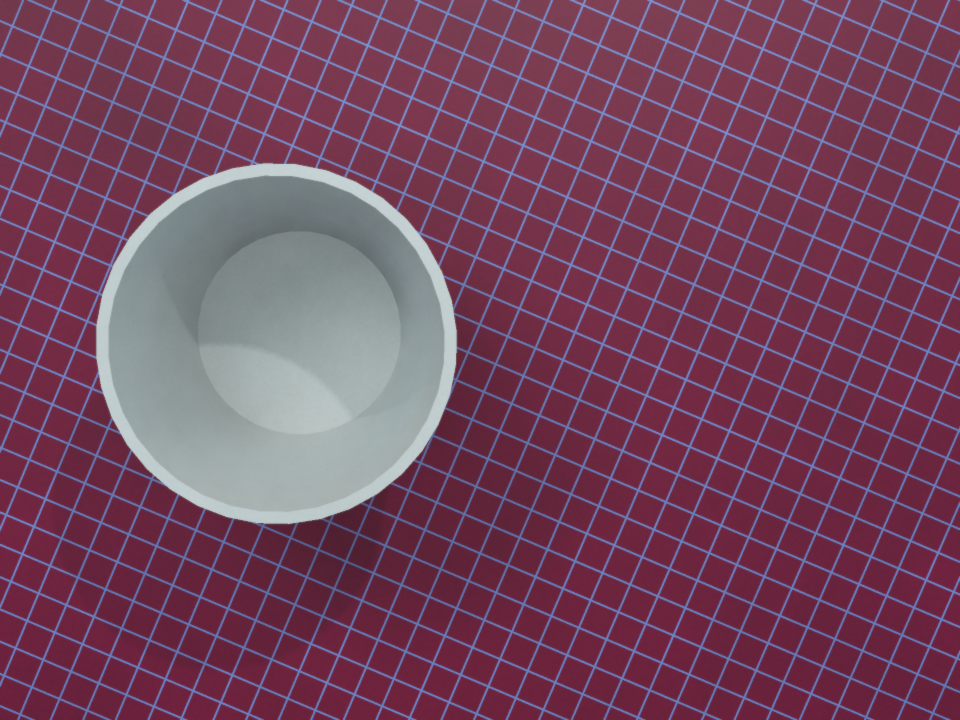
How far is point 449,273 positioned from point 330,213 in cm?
5.3

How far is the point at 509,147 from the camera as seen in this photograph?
2.179 ft

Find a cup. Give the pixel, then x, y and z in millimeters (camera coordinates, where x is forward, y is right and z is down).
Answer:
[276,343], at (663, -57, -5)

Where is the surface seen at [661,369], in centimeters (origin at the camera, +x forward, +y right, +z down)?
(66.7, 5.1, 0.3)

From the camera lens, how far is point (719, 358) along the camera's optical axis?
667mm

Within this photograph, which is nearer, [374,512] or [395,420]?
[395,420]

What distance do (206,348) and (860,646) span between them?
20.3 centimetres

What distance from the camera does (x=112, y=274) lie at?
588 millimetres

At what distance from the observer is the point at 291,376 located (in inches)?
26.12

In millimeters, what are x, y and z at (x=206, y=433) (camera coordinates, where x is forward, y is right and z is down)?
(632, -73, 20)

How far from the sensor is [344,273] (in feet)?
2.172

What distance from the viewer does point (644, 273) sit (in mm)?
666

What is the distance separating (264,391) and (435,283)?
0.094 m

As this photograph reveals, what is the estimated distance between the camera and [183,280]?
25.10 inches

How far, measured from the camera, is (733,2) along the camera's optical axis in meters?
0.662

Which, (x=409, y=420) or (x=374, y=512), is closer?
(x=409, y=420)

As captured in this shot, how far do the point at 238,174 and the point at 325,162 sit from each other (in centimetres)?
8.0
